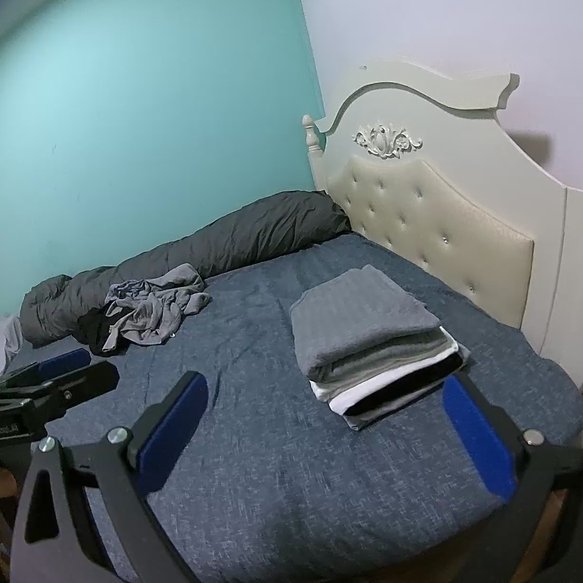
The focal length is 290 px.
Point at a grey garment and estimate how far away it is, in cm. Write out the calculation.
Location: (359, 310)
Edge pixels: (294, 345), (406, 292)
Span in the image = √((406 - 294)² + (345 - 292)²) = 124 px
Actual span ≈ 21.8 cm
Depth = focal length · actual span / span in the image = 290 · 21.8 / 124 = 51.0 cm
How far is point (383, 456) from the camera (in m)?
0.391
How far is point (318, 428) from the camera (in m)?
0.469
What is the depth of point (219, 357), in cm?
70.7
